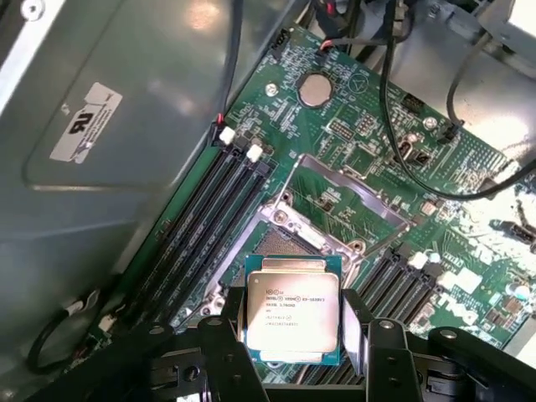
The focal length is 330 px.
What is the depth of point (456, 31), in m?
0.215
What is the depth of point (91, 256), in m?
0.186
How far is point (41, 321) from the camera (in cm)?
18.3
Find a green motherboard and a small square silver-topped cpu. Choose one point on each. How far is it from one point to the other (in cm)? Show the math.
Green motherboard: pixel (487, 263), depth ≈ 20.3 cm
Small square silver-topped cpu: pixel (293, 301), depth ≈ 14.0 cm
Offset across the image ≈ 12.6 cm
Depth offset = 20.3 − 14.0 = 6.3 cm
Distance = √(offset across the image² + depth offset²) = √(12.6² + 6.3²) = 14.1 cm
